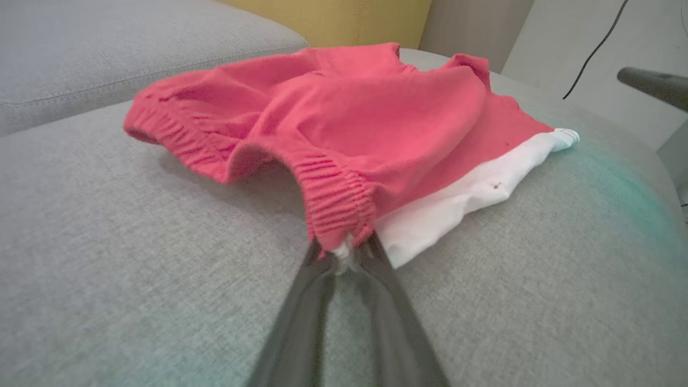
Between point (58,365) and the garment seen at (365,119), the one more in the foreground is point (58,365).
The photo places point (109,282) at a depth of 9.7 cm.
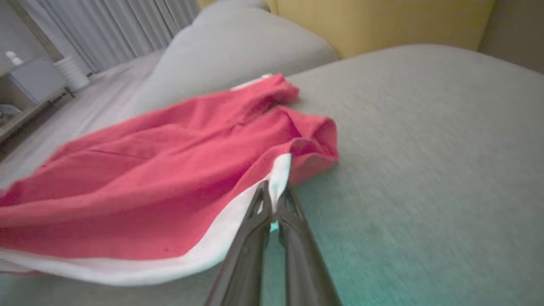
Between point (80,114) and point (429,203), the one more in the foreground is point (429,203).
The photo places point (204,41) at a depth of 70.1 cm.
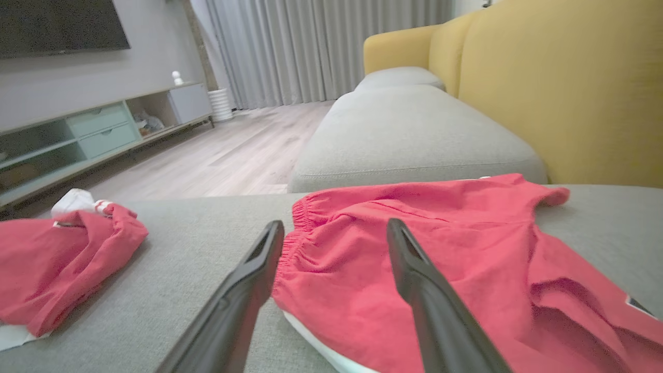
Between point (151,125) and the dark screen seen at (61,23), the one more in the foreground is the dark screen seen at (61,23).
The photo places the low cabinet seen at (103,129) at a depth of 177.2 cm.
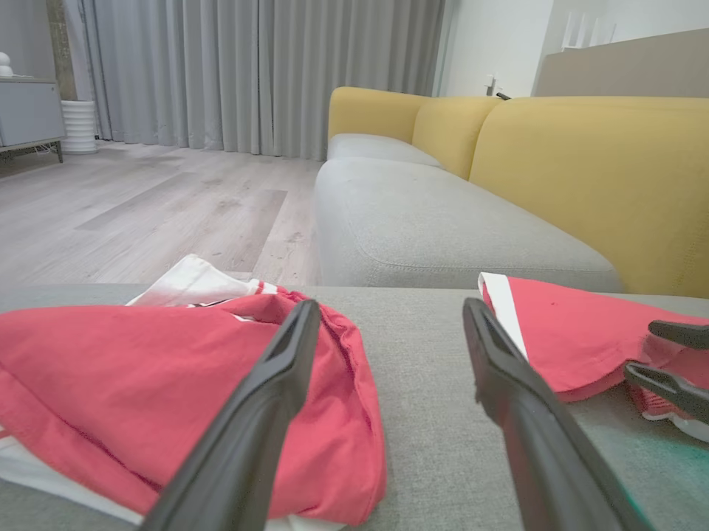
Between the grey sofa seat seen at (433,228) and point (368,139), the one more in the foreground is the grey sofa seat seen at (433,228).
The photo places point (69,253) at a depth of 127.2 cm.
